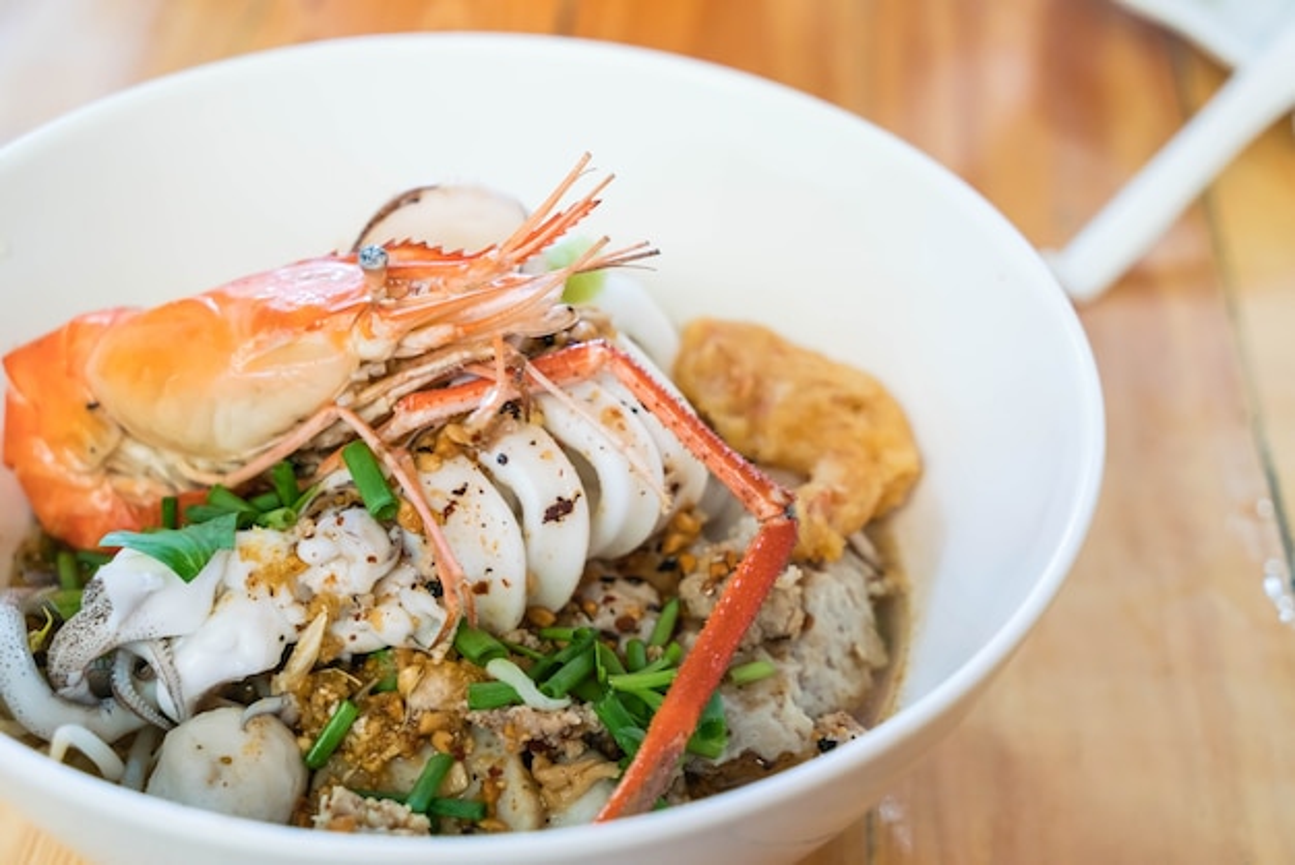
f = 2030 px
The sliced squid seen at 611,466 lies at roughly 12.5 inches from the camera.
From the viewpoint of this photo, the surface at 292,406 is 12.4 inches away.
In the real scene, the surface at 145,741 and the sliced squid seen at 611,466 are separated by 3.2 inches, point to point.
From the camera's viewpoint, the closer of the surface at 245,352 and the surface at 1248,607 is the surface at 245,352.
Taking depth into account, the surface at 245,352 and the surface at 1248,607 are 7.1 inches apart.
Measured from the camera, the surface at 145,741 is 12.0 inches away.
